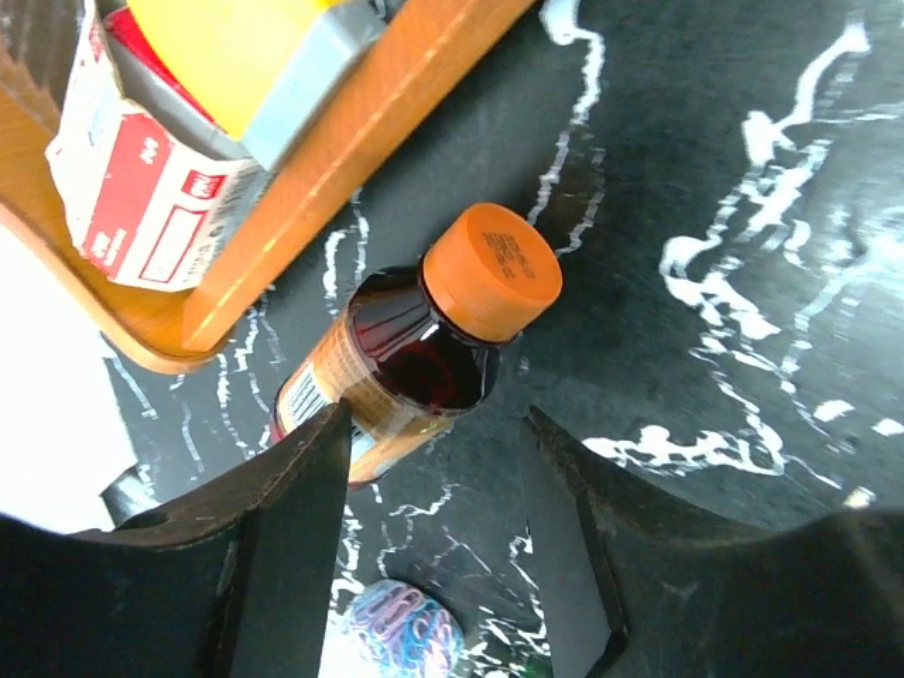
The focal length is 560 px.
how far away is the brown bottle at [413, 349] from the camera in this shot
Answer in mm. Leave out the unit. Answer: 121
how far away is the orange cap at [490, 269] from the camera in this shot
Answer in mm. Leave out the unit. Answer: 106
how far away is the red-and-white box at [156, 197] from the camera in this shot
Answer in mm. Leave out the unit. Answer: 145
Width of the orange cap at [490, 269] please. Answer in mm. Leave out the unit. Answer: 27
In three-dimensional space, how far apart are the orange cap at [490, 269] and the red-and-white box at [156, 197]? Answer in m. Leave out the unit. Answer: 0.097
